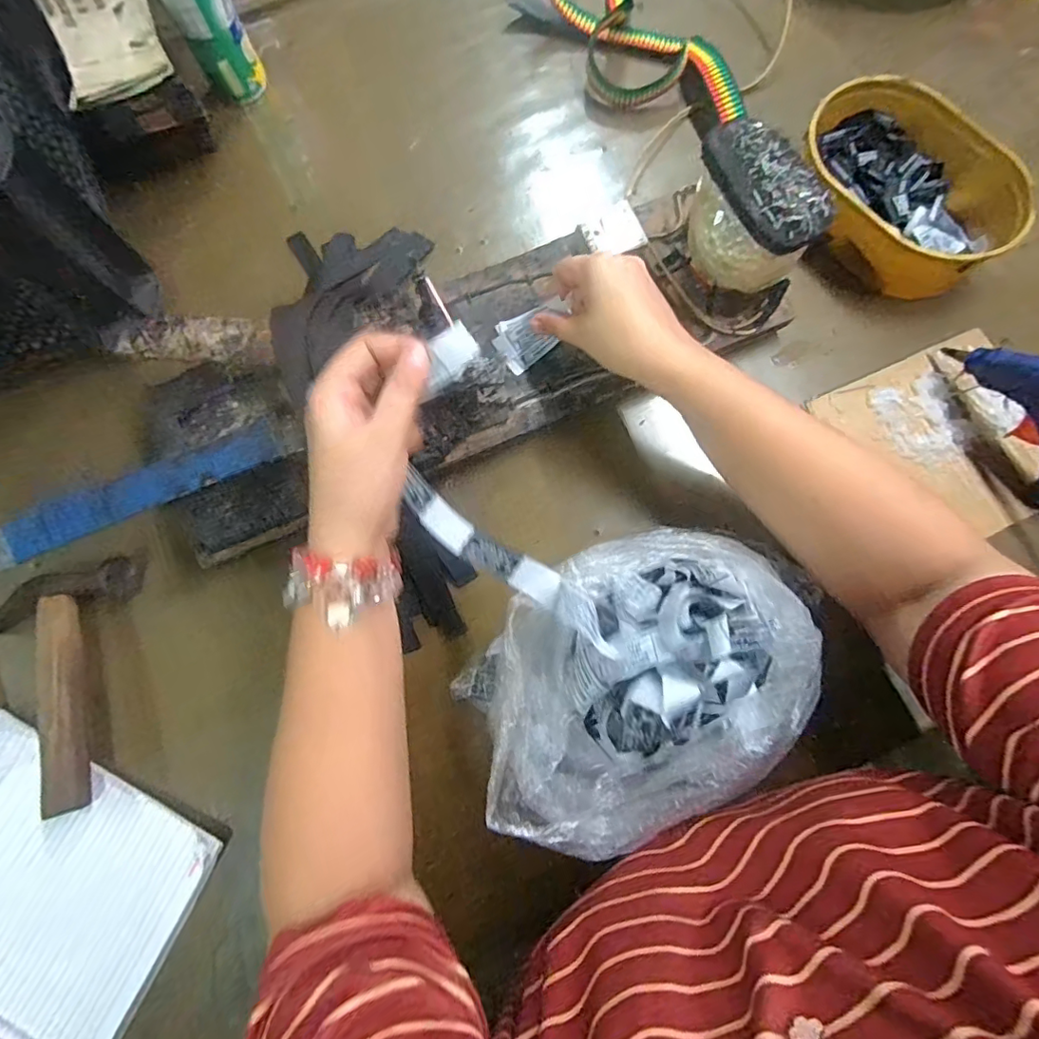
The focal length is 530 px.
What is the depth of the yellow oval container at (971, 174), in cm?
46.0
